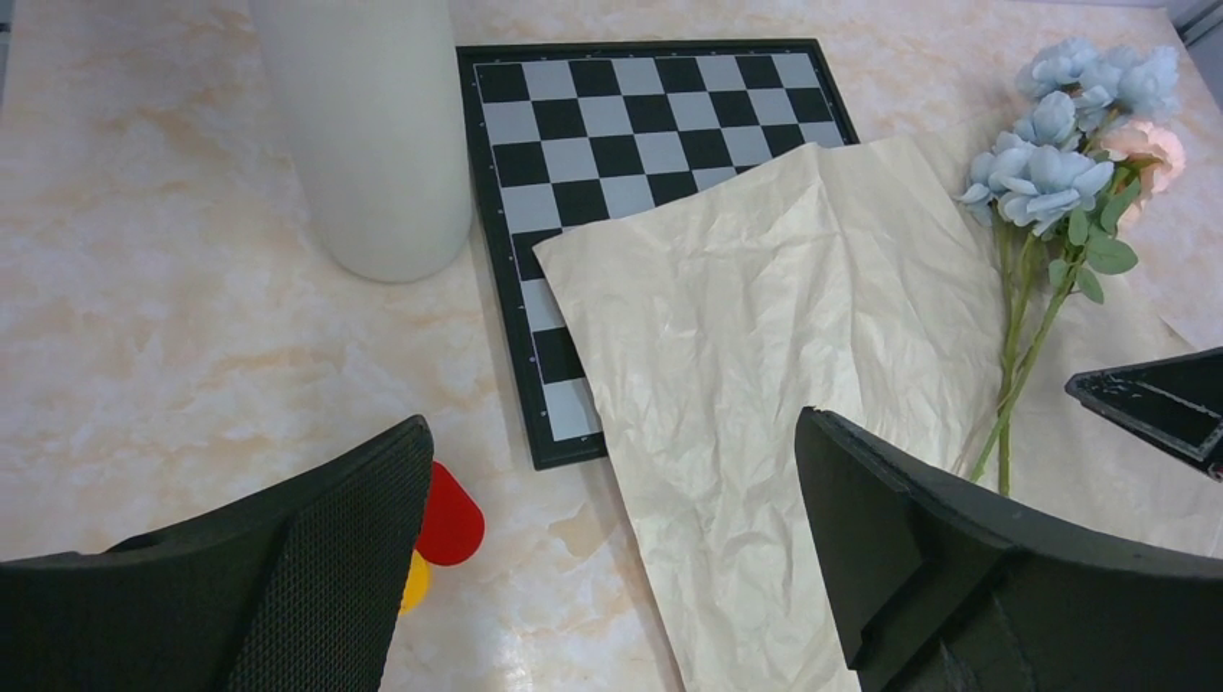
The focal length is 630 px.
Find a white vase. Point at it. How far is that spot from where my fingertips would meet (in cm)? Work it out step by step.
Where the fingertips would meet: pixel (621, 427), depth ≈ 14.9 cm
White vase: pixel (358, 54), depth ≈ 23.8 cm
Ahead = object depth − fingertip depth = 23.8 − 14.9 = 8.9 cm
Right of the fingertips ≈ -10.2 cm
Down from the fingertips ≈ -13.2 cm
Total distance = √(ahead² + right² + down²) = √(8.9² + (-10.2)² + (-13.2)²) = 18.9 cm
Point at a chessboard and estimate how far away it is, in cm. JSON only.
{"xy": [613, 126], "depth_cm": 46.6}
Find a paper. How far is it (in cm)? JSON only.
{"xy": [796, 289], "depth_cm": 41.1}
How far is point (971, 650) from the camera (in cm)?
7.7
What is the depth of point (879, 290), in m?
0.447
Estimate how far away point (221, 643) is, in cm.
6.9
